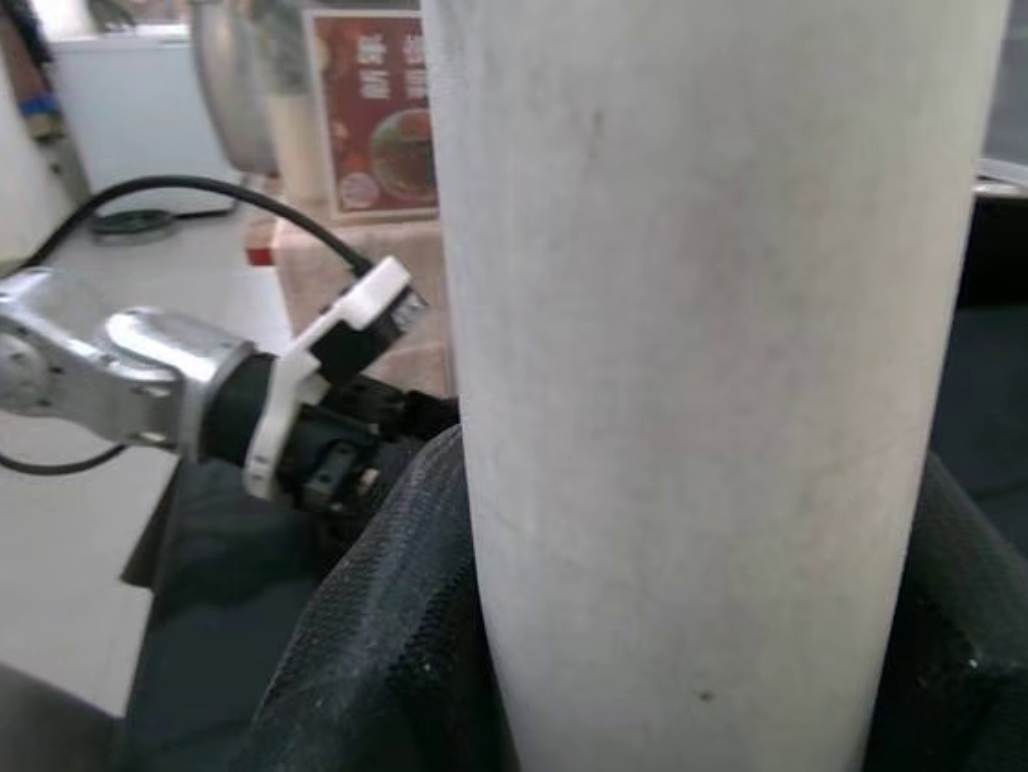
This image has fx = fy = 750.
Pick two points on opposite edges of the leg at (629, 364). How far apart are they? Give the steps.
Physical span: about 3.7 cm
Opposite edges: (455, 364), (942, 364)
Span in pixels = 942 - 455 = 487 px
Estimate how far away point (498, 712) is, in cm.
6.5
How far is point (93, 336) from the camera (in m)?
0.294
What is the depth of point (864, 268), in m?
0.051
